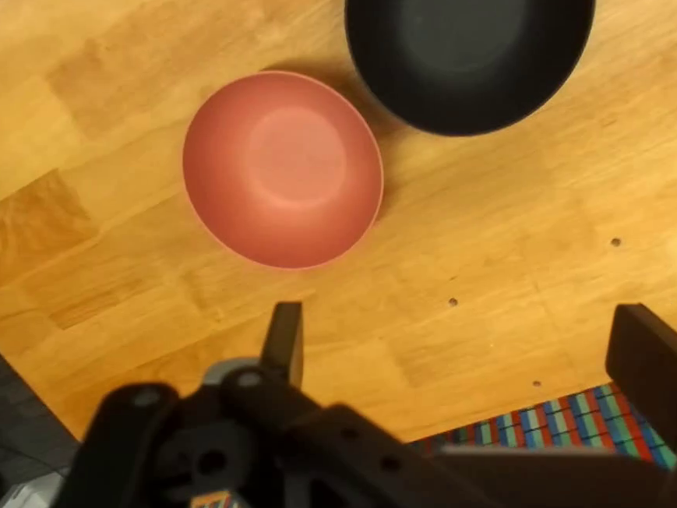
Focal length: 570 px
[INFO] the spot at (330,401) z-depth: 0.655 m.
[INFO] the spot at (358,255) z-depth: 0.569 m.
[INFO] the spot at (421,11) z-depth: 0.460 m.
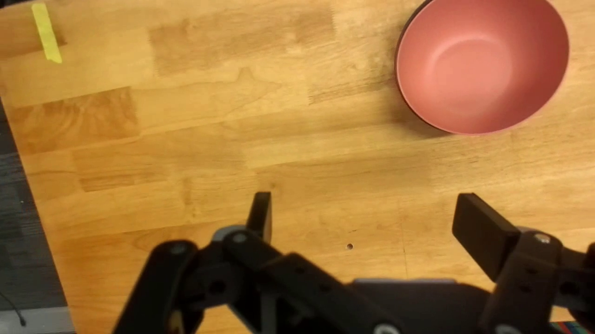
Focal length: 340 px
[INFO] the spot at (100,164) z-depth: 0.559 m.
[INFO] the spot at (249,82) z-depth: 0.499 m.
[INFO] the spot at (558,81) z-depth: 0.356 m.
